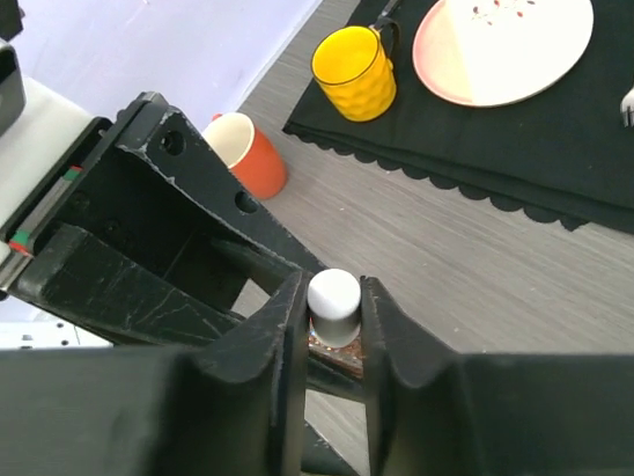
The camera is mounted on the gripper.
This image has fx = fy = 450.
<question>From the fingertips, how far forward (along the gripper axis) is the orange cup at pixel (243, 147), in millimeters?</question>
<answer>356 mm.</answer>
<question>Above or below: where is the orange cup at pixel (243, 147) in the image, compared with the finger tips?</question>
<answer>Above.</answer>
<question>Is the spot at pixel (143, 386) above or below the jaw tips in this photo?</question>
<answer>Below.</answer>
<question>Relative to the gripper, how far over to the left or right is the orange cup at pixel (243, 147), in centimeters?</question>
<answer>Left: 12.3 cm.</answer>
